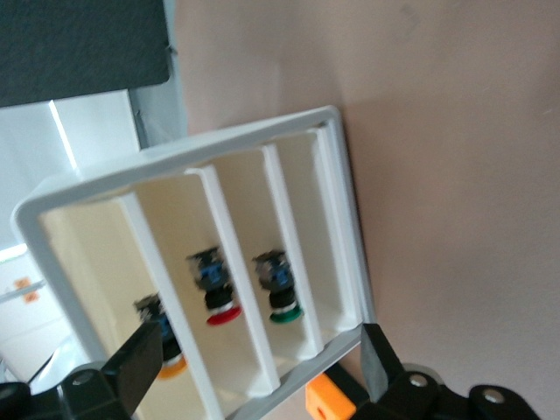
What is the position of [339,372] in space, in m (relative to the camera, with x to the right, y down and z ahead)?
(0.089, 0.250, 0.531)

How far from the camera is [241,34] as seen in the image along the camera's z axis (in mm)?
461

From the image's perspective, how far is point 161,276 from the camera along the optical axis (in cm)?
26.9

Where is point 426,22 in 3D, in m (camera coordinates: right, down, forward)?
(0.109, -0.145, 0.255)

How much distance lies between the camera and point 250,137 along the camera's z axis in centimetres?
29.9

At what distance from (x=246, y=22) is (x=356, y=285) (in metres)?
0.368

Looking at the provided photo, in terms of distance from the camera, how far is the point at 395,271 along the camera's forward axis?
1.225ft

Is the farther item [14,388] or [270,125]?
[270,125]

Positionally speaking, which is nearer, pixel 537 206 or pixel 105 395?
pixel 105 395

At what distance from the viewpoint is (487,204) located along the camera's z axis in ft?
0.863

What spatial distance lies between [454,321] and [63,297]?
1.106 feet

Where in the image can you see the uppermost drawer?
[97, 263]

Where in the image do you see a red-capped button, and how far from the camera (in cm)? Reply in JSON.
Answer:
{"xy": [224, 316], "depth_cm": 35.3}

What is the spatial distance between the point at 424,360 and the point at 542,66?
1.018 feet

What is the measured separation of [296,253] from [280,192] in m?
0.067

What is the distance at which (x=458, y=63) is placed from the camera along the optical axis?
0.808 ft

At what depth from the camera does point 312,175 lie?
0.372 metres

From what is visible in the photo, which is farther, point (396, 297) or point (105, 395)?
point (396, 297)

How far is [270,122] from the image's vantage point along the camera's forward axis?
331 mm
